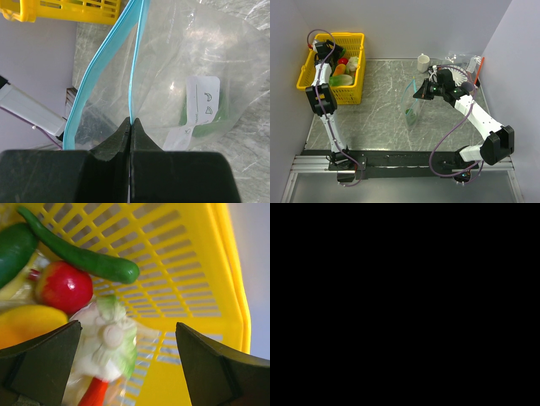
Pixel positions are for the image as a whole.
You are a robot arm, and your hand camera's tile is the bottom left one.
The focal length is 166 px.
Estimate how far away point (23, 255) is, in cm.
19.5
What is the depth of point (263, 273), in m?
0.194
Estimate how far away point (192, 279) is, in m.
0.204
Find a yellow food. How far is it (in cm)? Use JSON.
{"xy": [29, 323], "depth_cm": 17.4}
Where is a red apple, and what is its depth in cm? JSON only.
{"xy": [65, 287], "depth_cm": 20.2}
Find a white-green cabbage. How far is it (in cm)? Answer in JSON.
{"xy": [107, 338], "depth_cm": 22.7}
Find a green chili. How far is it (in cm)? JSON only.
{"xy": [84, 256], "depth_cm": 20.3}
